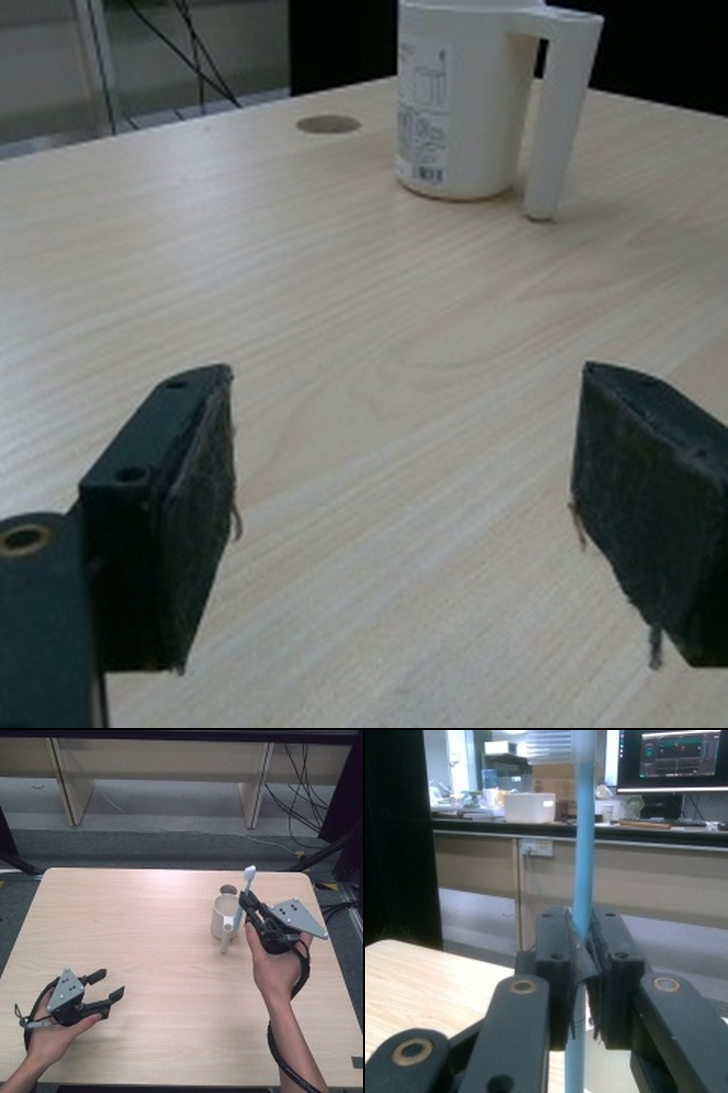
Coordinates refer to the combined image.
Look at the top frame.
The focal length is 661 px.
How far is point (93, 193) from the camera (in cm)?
37.8
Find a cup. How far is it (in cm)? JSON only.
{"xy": [472, 93], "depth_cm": 33.2}
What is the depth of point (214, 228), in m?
0.340
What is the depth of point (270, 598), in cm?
16.4
